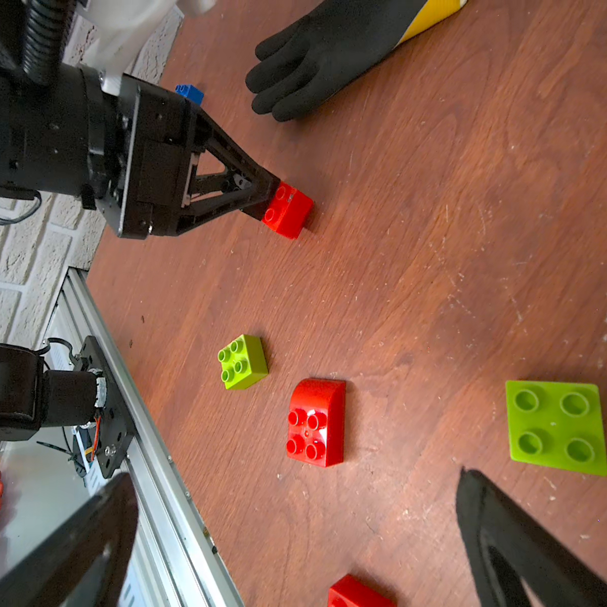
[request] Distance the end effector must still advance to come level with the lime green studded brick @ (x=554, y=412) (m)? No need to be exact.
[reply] The lime green studded brick @ (x=554, y=412): 0.04 meters.
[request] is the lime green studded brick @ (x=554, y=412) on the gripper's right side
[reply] yes
